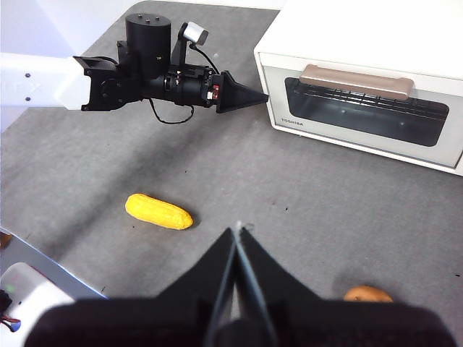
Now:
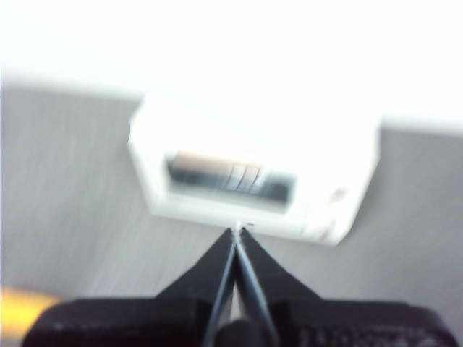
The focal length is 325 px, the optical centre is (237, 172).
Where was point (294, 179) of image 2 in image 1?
[450, 100]
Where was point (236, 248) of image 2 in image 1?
on the gripper
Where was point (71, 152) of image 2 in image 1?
hidden
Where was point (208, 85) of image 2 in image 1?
out of view
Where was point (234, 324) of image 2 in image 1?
on the gripper
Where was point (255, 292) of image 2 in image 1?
on the gripper
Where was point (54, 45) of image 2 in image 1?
out of view
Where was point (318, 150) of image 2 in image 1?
out of view
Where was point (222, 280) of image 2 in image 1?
on the gripper
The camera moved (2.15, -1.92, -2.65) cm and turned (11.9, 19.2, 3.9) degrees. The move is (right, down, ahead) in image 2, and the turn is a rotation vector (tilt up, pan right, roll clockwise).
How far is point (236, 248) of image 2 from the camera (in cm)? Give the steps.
Match in image 1: it moves with the camera, so can't triangulate
Depth ≈ 11.1 cm
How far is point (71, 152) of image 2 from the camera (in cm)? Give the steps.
Match in image 1: hidden, so can't triangulate
Depth ≈ 75.8 cm
